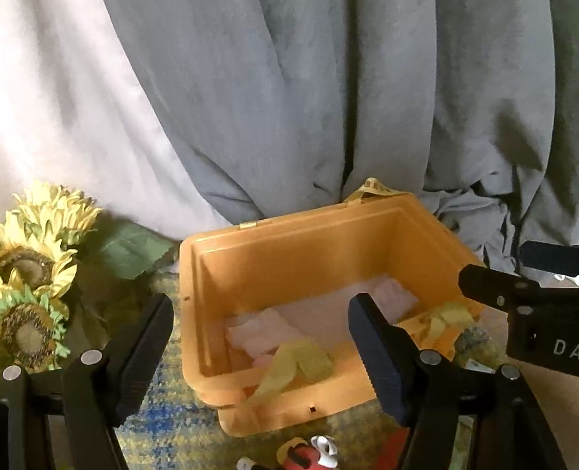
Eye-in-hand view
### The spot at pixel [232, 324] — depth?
Around 0.38 m

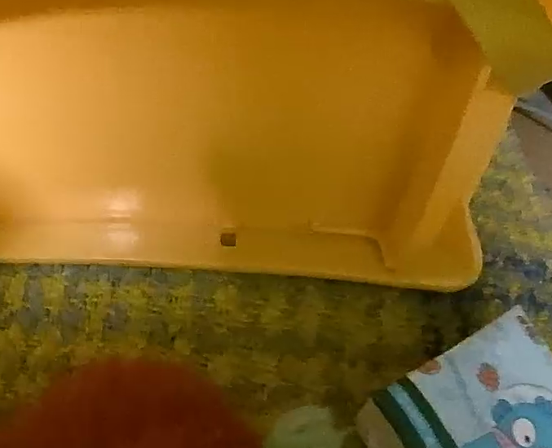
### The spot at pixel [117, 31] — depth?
Around 0.12 m

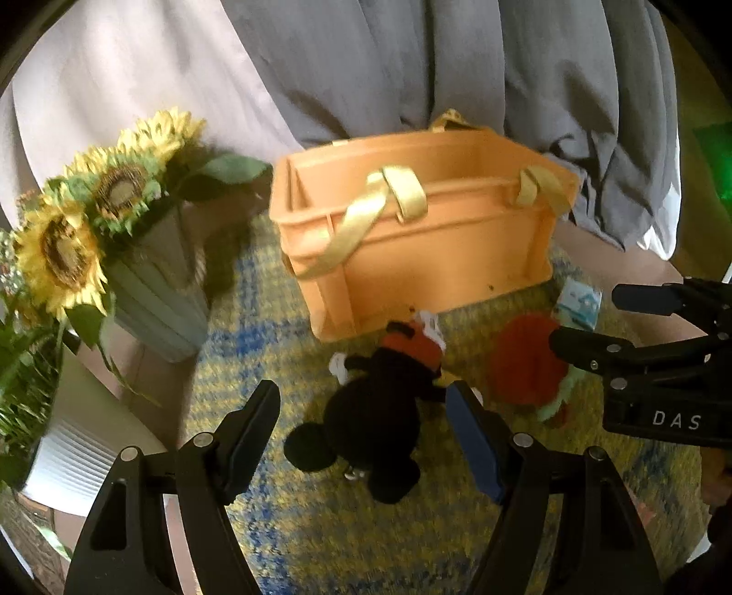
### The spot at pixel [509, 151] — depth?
Around 0.27 m

